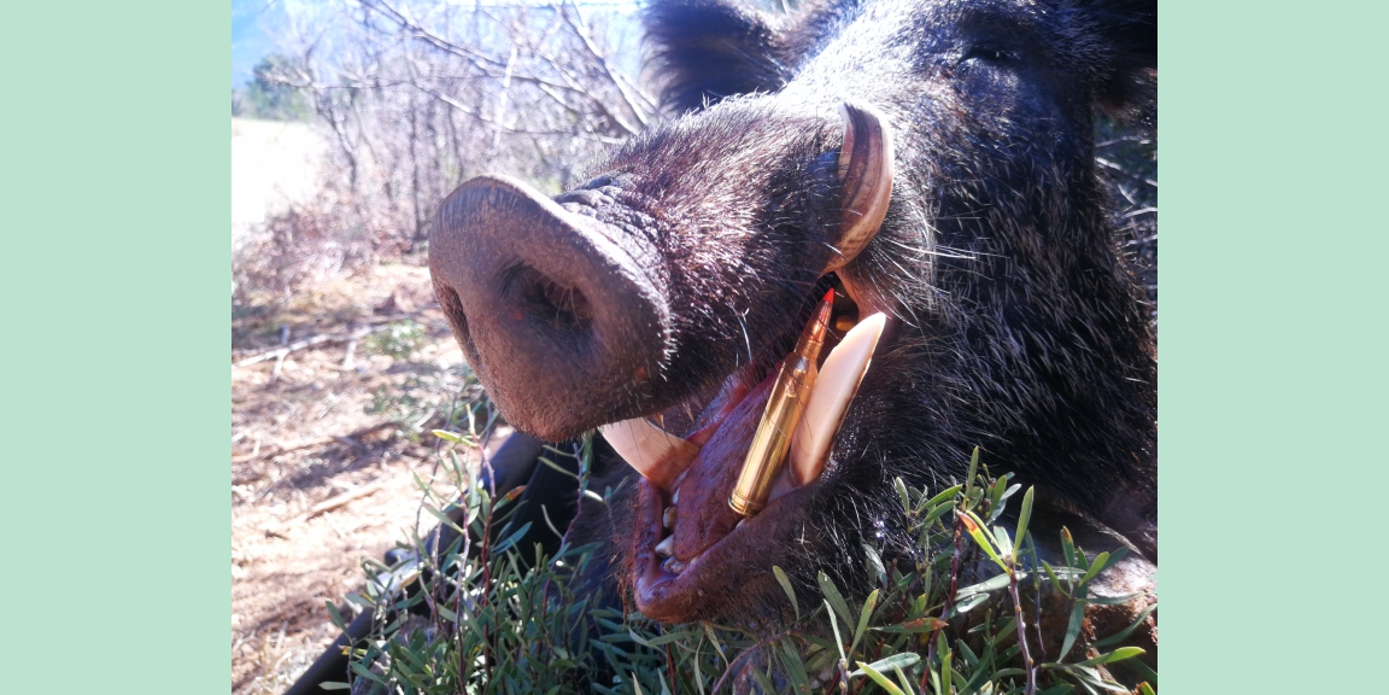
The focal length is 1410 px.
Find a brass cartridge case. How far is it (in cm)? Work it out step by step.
Location: (781, 416)
Edge pixels: (742, 513), (831, 291)
Size in pixels = √((831 - 742)² + (513 - 291)²) = 239 px
Actual size ≈ 8.1 cm
Distance = focal length · actual size / size in pixels = 1410 · 8.1 / 239 = 47.8 cm
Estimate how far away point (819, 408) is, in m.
0.476
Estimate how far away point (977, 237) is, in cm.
55.0
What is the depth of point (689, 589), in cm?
46.9
